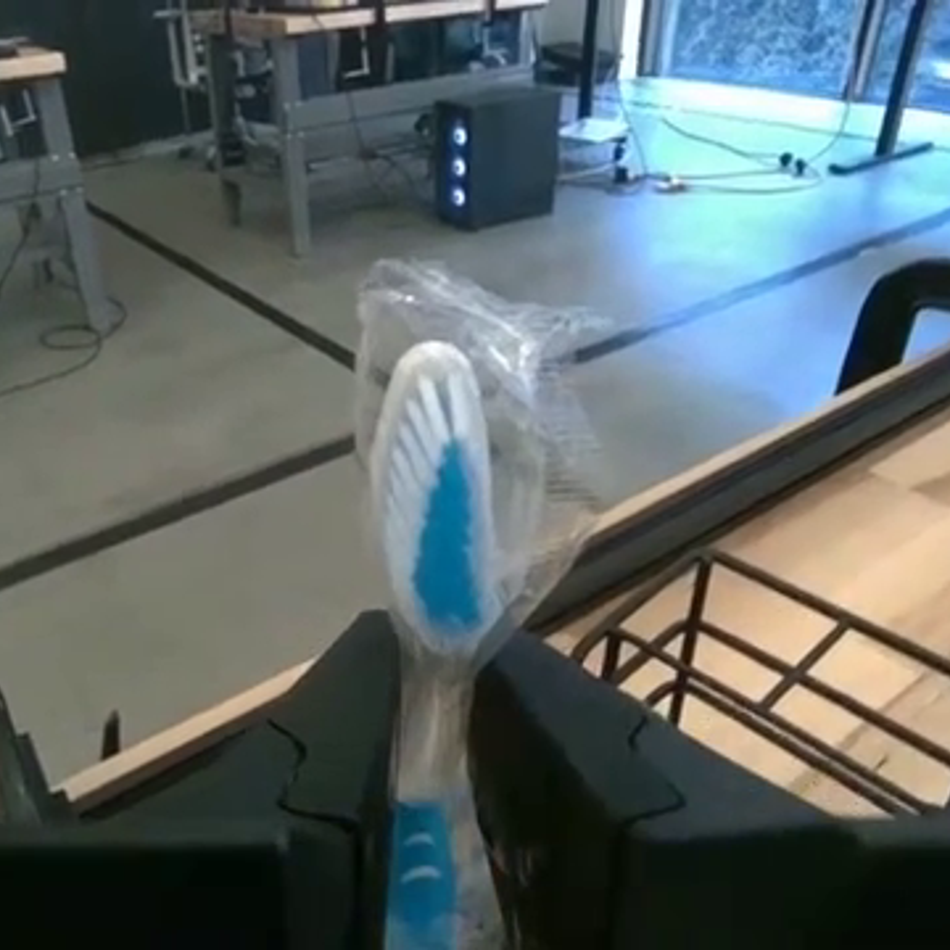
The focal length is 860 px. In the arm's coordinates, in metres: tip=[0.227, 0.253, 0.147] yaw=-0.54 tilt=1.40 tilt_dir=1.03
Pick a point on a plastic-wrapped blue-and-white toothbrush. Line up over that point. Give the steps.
Plastic-wrapped blue-and-white toothbrush: pixel (428, 518)
Going straight down, the gripper lands at: (435, 631)
Gap right in the image ≈ -0.002 m
Gap up in the image ≈ -0.010 m (measured parallel to the ground, though from here the point appears above the landing spot)
Image right, in the arm's axes = (cos(yaw), sin(yaw)) = (cos(-0.54), sin(-0.54)) = (0.858, -0.514)
Image up, in the arm's axes = (-sin(yaw), cos(yaw)) = (0.514, 0.858)
Move = gap right × image right + gap up × image up = -0.002 × (0.858, -0.514) + (-0.010) × (0.514, 0.858) = (-0.007, -0.008) m
Goal = tip + move = (0.227, 0.253) + (-0.007, -0.008) = (0.220, 0.245) m
Distance to move = √((-0.007)² + (-0.008)²) = 0.011 m
Lined up to begin with (within 0.02 m)? 0.011 < 0.02, so yes
